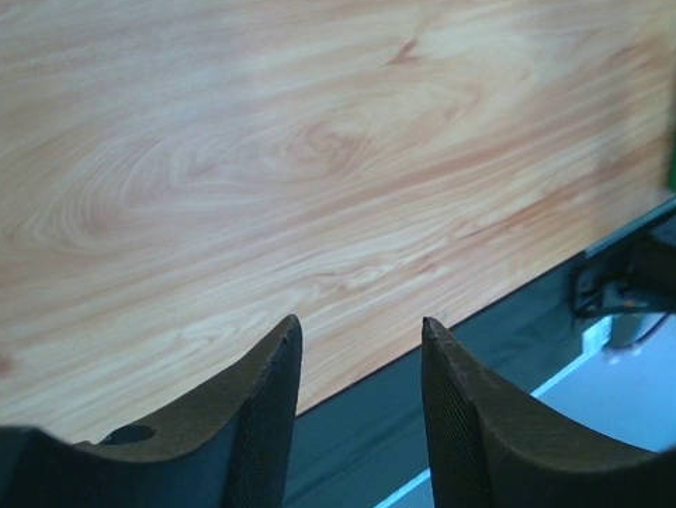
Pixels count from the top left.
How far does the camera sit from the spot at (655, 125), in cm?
49.3 cm
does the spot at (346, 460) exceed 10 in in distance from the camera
Yes
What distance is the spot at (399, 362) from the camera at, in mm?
393 mm
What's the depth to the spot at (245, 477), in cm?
7.7 cm
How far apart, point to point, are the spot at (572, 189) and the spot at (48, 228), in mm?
386 mm
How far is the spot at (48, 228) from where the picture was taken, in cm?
24.2 cm
